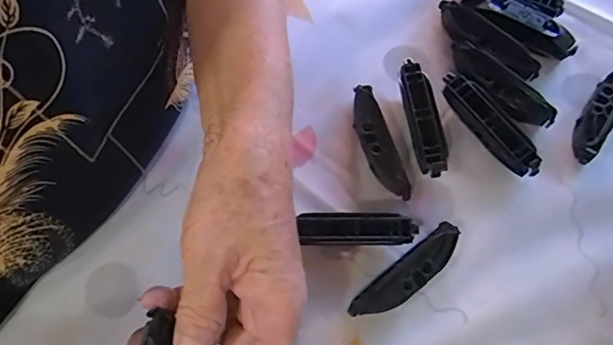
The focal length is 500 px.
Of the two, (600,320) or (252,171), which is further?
(600,320)

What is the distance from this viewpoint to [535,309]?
1.017 feet

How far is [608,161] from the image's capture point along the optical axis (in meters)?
0.341

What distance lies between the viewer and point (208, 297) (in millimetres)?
221

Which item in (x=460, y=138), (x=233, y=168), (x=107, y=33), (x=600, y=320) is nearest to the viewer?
(x=233, y=168)

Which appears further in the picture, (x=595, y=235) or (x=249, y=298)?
(x=595, y=235)

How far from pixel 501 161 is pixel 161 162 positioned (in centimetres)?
22.6

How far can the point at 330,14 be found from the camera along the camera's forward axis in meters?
0.380

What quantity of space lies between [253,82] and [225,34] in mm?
38

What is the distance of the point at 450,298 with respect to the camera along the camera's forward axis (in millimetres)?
312

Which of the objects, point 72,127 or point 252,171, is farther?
point 72,127

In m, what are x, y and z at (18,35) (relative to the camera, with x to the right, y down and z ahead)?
(-0.127, -0.060, 0.210)

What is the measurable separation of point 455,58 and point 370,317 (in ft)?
0.614

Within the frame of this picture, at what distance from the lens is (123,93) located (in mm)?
269

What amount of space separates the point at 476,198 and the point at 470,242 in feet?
0.098

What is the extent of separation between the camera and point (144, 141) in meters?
0.335

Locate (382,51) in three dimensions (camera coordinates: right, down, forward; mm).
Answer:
(54, -88, 366)

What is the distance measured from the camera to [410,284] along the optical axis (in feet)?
0.988

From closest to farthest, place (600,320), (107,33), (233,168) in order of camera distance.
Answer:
1. (233,168)
2. (107,33)
3. (600,320)

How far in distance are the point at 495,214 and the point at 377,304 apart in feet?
0.320

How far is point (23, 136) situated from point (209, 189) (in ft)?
0.341

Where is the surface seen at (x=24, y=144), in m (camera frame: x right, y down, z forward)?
(-0.144, -0.015, 0.245)

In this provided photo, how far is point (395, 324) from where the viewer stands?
1.003ft
